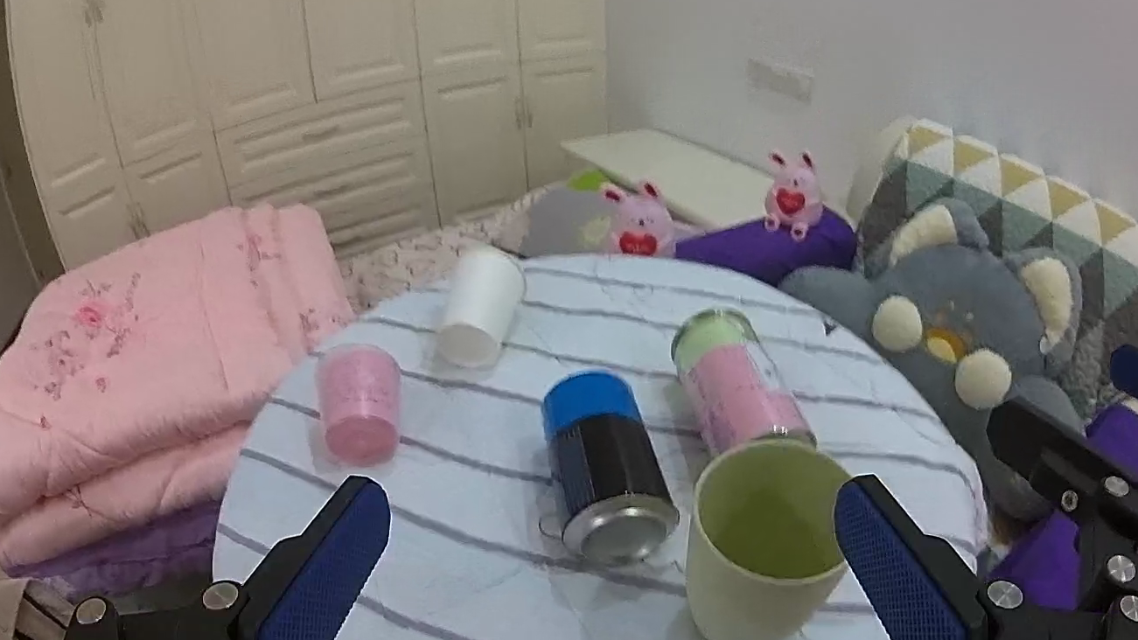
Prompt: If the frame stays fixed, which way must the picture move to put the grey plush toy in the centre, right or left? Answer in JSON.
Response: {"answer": "left"}

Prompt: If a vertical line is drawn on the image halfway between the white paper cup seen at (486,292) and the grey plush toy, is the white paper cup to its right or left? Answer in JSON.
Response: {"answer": "left"}

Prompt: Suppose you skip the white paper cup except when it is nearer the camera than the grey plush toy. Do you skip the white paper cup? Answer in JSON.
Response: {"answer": "no"}

